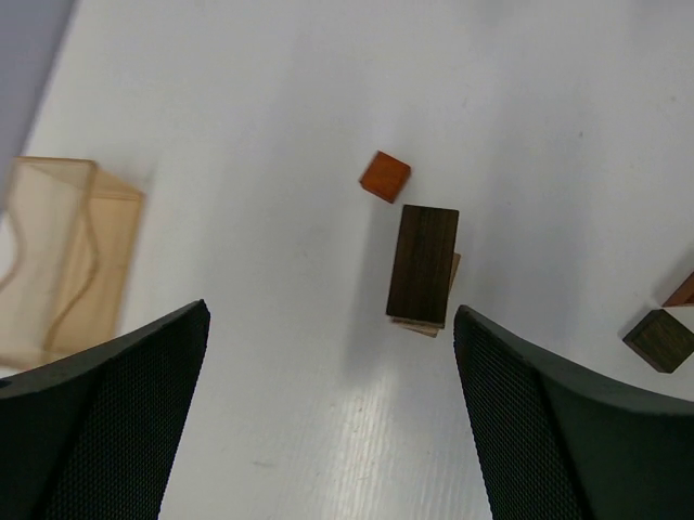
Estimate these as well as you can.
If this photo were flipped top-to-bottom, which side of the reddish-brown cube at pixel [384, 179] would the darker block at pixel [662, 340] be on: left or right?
right
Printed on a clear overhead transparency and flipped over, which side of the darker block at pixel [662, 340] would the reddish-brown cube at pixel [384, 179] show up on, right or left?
right
